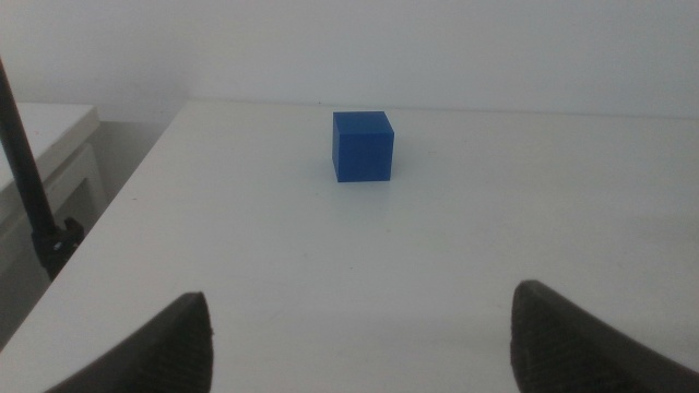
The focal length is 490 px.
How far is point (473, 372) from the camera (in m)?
0.292
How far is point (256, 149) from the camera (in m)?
0.532
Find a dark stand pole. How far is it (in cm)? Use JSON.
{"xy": [57, 241], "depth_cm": 46.7}
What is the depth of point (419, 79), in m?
0.610
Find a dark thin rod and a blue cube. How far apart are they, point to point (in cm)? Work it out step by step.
Dark thin rod: at (15, 143), depth ≈ 41.8 cm
Blue cube: at (363, 131), depth ≈ 44.5 cm
Gap across the image ≈ 29.4 cm
Depth gap = 44.5 − 41.8 = 2.7 cm
Total distance = √(gap across the image² + depth gap²) = √(29.4² + 2.7²) = 29.5 cm
